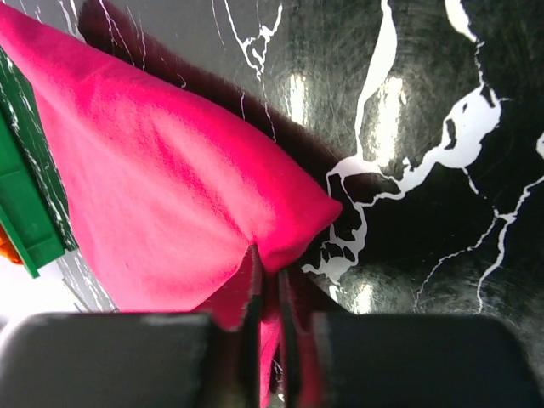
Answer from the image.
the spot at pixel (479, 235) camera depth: 9.0 centimeters
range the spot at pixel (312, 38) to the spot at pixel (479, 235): 7.4 centimeters
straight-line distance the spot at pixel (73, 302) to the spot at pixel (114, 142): 87.7 centimeters
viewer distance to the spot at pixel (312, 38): 9.9 centimeters
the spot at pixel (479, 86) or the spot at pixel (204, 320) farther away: The spot at pixel (479, 86)
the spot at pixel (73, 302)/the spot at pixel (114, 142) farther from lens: The spot at pixel (73, 302)
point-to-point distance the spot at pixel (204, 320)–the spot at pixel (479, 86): 7.8 centimeters
